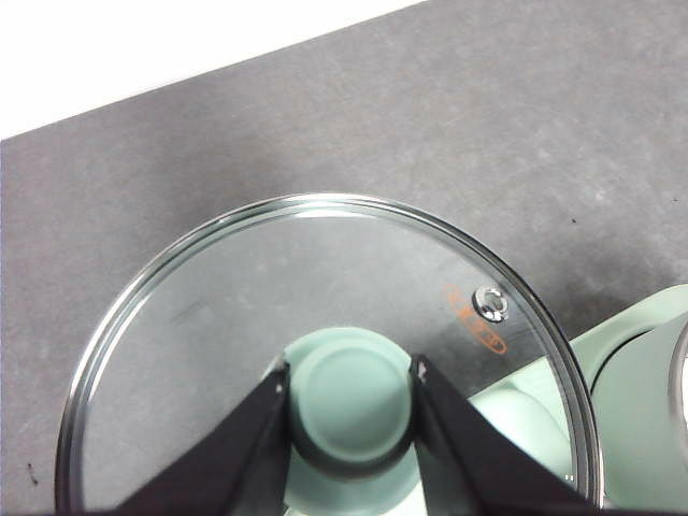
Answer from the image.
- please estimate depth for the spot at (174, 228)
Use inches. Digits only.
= 15.9
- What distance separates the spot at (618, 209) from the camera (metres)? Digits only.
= 0.439
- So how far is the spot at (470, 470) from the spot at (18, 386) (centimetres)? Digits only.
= 37.5
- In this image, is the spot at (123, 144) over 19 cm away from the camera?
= yes
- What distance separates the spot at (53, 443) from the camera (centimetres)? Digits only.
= 33.3
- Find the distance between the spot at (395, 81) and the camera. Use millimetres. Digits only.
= 487
